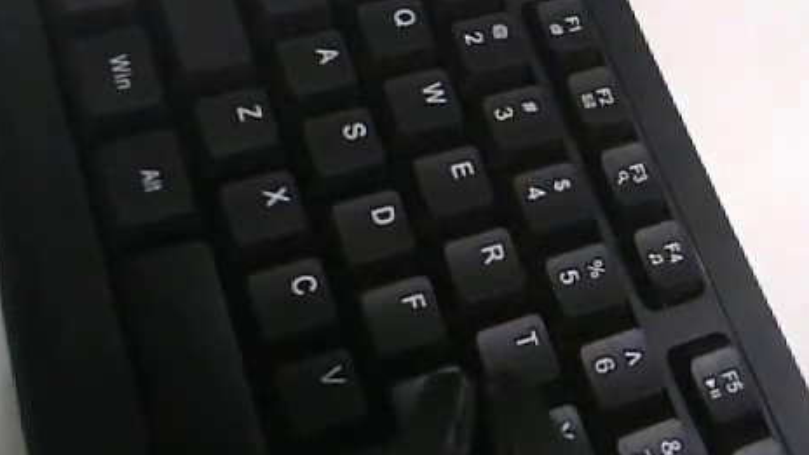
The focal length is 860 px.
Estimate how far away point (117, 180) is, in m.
0.166
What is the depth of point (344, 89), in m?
0.181
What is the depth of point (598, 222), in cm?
18.4
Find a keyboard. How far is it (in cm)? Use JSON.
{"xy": [335, 140], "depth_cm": 17.6}
